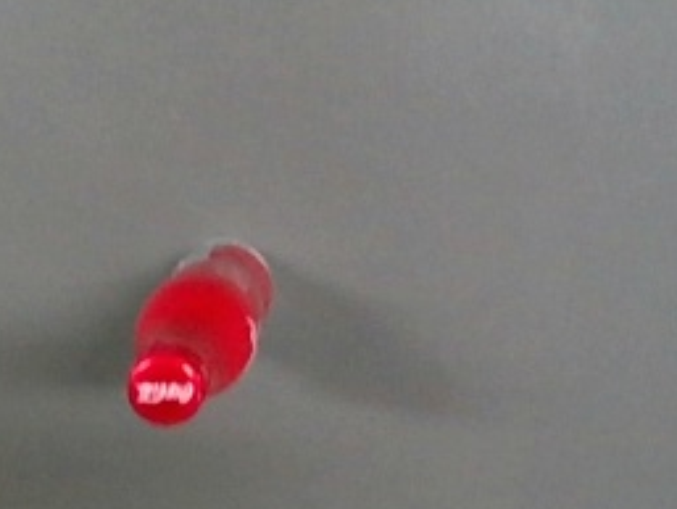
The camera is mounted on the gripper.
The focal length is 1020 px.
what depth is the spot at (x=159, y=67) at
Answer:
528 millimeters.
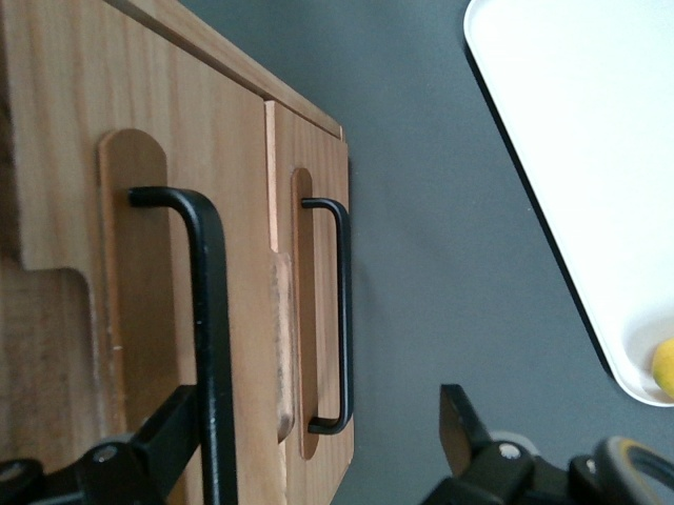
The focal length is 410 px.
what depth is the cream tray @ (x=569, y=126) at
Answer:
343 millimeters.
